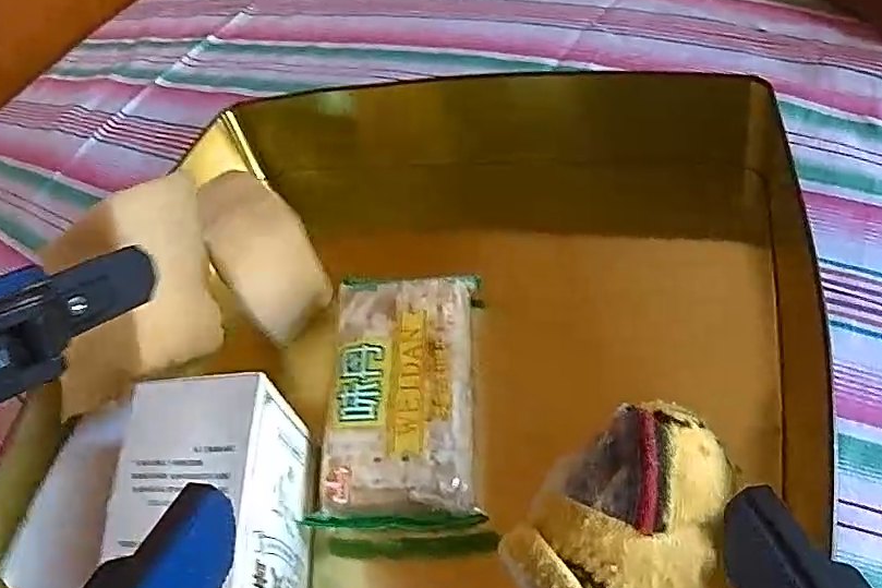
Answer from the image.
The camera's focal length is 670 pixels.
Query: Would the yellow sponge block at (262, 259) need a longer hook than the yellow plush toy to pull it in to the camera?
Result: Yes.
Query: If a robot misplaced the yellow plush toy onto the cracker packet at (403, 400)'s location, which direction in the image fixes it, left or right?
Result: Right.
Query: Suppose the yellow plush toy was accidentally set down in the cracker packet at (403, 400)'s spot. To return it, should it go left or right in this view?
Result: Right.
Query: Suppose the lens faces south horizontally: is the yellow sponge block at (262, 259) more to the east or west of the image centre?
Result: East.
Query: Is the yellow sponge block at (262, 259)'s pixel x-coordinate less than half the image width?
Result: Yes.
